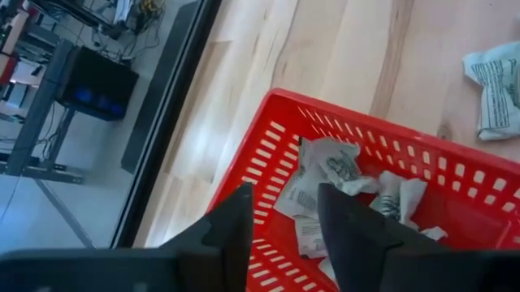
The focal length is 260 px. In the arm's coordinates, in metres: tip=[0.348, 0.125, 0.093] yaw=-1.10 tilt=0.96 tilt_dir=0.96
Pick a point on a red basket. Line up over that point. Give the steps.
Red basket: pixel (268, 146)
Spot straight below the gripper: (349, 224)
Gap right in the image: about -0.037 m
Gap up in the image: about 0.051 m
Image right, in the arm's axes = (cos(yaw), sin(yaw)) = (cos(-1.10), sin(-1.10)) = (0.454, -0.891)
Image up, in the arm's axes = (-sin(yaw), cos(yaw)) = (0.891, 0.454)
Move = gap right * image right + gap up * image up = -0.037 * (0.454, -0.891) + 0.051 * (0.891, 0.454) = (0.029, 0.056) m
Goal = tip + move = (0.348, 0.125) + (0.029, 0.056) = (0.377, 0.181) m
Length of the move = sqrt(0.029^2 + 0.056^2) = 0.063 m
Lined up before moving (within 0.02 m)? 0.063 >= 0.02, so no
